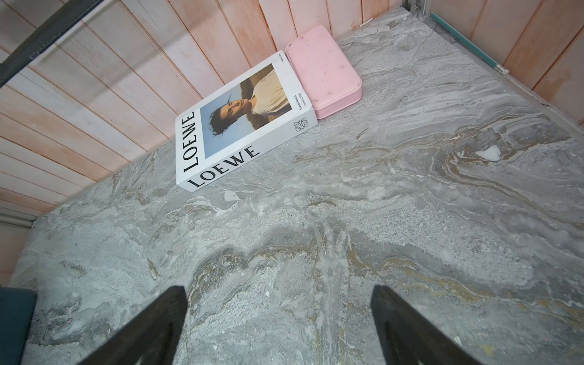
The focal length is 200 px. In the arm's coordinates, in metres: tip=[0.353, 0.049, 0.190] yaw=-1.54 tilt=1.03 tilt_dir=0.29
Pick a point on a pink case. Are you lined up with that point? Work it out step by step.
Pink case: at (327, 75)
Going straight down, the gripper lands at: (342, 301)
Error right in the picture ≈ 0.026 m, ignoring height (the point only appears left of the landing spot because of the viewpoint)
Error up in the picture ≈ 0.316 m
Picture right, in the arm's axes = (cos(yaw), sin(yaw)) = (cos(-1.54), sin(-1.54)) = (0.031, -1.000)
Picture up, in the arm's axes = (-sin(yaw), cos(yaw)) = (1.000, 0.031)
Move = error right · picture right + error up · picture up = 0.026 · (0.031, -1.000) + 0.316 · (1.000, 0.031) = (0.317, -0.016) m
New position = tip + move = (0.353, 0.049) + (0.317, -0.016) = (0.670, 0.033) m
Distance to move = √(0.317² + (-0.016)²) = 0.317 m
Lined up (within 0.02 m)? 0.317 ≥ 0.02, so no
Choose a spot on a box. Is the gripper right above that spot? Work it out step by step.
Box: at (258, 112)
Going straight down, the gripper lands at: (342, 301)
Error right in the picture ≈ -0.100 m
Error up in the picture ≈ 0.275 m
Picture right, in the arm's axes = (cos(yaw), sin(yaw)) = (cos(-1.54), sin(-1.54)) = (0.031, -1.000)
Picture up, in the arm's axes = (-sin(yaw), cos(yaw)) = (1.000, 0.031)
Move = error right · picture right + error up · picture up = -0.100 · (0.031, -1.000) + 0.275 · (1.000, 0.031) = (0.272, 0.109) m
New position = tip + move = (0.353, 0.049) + (0.272, 0.109) = (0.625, 0.158) m
Distance to move = √(0.272² + 0.109²) = 0.293 m
Lined up (within 0.02 m)? 0.293 ≥ 0.02, so no
